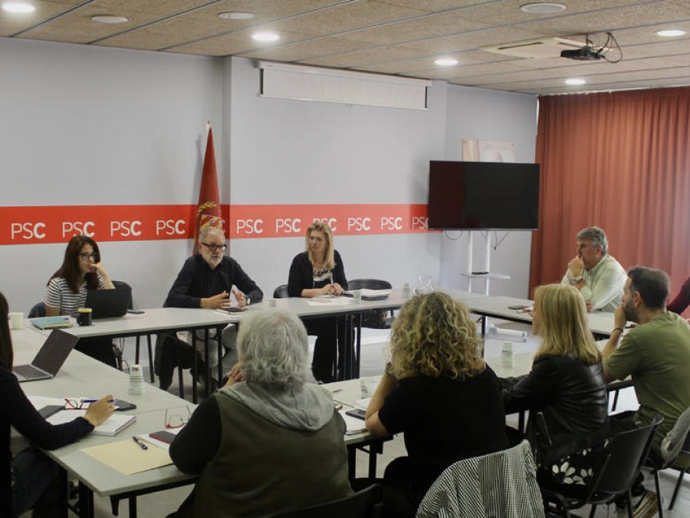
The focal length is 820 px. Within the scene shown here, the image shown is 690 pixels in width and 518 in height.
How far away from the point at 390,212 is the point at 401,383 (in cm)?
540

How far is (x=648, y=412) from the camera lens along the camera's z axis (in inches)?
141

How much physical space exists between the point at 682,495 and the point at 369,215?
4.27 metres

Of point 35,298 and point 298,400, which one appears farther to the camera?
point 35,298

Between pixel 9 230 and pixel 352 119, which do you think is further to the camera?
pixel 352 119

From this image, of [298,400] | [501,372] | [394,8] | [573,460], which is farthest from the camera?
[394,8]

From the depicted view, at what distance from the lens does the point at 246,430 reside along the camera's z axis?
2275mm

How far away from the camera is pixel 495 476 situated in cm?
243

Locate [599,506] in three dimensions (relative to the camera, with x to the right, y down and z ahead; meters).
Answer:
(1.24, 1.20, 4.01)

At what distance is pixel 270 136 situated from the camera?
7.11 metres

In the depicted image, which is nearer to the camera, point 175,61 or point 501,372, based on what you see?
point 501,372

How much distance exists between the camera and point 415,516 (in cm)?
270

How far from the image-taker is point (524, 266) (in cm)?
936

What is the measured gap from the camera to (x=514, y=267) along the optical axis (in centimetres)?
928

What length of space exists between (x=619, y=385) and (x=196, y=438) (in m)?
2.47

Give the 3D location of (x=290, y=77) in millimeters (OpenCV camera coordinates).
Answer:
(-475, -1567, 7096)

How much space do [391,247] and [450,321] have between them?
17.5 ft

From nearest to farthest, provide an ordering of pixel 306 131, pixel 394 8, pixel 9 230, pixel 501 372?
pixel 501 372 < pixel 394 8 < pixel 9 230 < pixel 306 131

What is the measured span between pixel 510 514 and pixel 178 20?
3.85 m

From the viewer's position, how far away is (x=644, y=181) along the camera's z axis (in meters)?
8.33

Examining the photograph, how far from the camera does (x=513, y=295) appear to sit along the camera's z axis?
935 cm

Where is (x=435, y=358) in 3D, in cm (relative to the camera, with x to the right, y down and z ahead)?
(30, 33, 272)

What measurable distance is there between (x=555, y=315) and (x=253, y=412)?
1367mm
